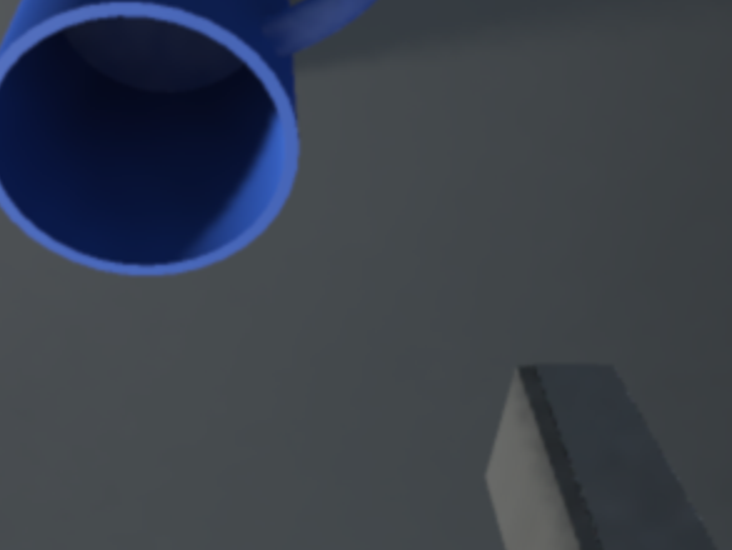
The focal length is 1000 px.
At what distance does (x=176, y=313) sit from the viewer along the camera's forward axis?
370mm

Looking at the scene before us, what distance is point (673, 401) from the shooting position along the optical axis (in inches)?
16.41

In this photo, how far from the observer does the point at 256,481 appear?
0.434 m

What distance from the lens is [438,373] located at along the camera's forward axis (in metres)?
0.399

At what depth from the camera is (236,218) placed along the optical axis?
0.797ft

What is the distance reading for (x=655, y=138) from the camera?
0.337 metres

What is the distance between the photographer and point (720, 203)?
356 mm

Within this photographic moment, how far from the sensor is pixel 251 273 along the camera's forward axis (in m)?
0.360
